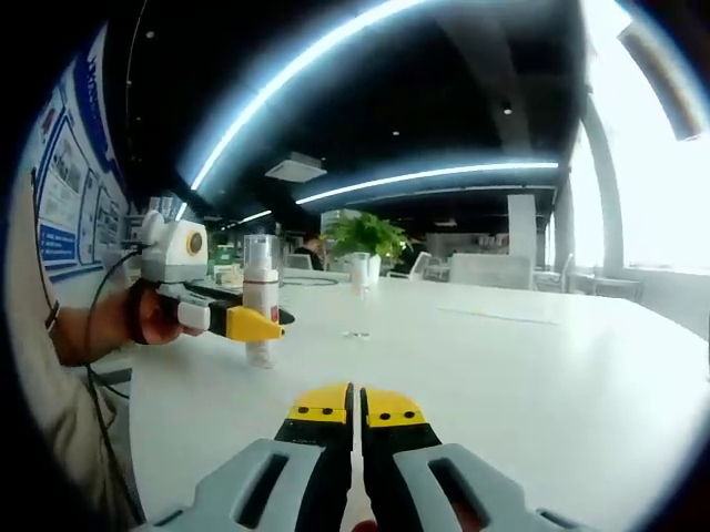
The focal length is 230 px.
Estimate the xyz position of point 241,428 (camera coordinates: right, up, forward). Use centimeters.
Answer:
(-8.2, -10.3, 11.6)

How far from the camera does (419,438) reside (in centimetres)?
6.3

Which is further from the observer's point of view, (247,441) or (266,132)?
(266,132)

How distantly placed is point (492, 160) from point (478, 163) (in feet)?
0.800

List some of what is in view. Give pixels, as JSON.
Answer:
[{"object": "small clear glass", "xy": [357, 290]}]

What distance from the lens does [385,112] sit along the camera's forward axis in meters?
2.396

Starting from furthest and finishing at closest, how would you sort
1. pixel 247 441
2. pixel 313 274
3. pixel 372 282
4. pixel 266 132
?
1. pixel 266 132
2. pixel 313 274
3. pixel 372 282
4. pixel 247 441

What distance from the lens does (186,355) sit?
205 mm

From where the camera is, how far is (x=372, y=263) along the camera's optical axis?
1.033 m

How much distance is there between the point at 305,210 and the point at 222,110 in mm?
3485

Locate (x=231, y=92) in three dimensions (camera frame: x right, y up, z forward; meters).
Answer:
(-1.553, 2.120, 1.805)

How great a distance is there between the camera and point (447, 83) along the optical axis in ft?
5.687

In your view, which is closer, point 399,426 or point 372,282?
point 399,426

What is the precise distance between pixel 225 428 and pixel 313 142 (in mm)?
3715

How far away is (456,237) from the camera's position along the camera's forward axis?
527.7 cm

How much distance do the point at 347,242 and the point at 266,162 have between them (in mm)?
3628

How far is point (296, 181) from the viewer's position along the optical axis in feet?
14.003

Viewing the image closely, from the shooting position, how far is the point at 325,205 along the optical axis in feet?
17.720
